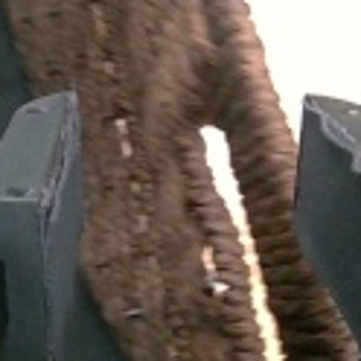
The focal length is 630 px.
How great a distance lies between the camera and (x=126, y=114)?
0.806 ft

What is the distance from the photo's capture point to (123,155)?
0.242 meters

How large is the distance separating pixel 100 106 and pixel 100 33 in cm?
3.3

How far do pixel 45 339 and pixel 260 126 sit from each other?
61 mm

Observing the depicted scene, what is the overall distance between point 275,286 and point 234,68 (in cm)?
4.4

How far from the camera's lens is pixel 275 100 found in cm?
12.7

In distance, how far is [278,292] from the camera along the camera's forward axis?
0.389 feet

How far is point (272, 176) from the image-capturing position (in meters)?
0.110

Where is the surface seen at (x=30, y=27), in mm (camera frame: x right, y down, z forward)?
(-62, -63, 252)

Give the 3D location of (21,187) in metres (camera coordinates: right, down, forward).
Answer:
(-0.020, 0.001, 0.077)

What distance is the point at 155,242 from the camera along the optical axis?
227 mm

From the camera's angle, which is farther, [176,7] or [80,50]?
[80,50]

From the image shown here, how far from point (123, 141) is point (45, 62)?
4.6 centimetres

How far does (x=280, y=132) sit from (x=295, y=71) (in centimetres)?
15.4

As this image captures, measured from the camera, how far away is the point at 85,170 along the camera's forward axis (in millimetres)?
238

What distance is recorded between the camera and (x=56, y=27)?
253 mm

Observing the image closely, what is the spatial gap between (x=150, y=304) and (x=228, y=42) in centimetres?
12.3

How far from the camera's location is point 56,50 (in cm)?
25.0

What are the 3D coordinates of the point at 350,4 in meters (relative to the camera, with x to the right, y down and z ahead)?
(0.073, -0.077, 0.276)
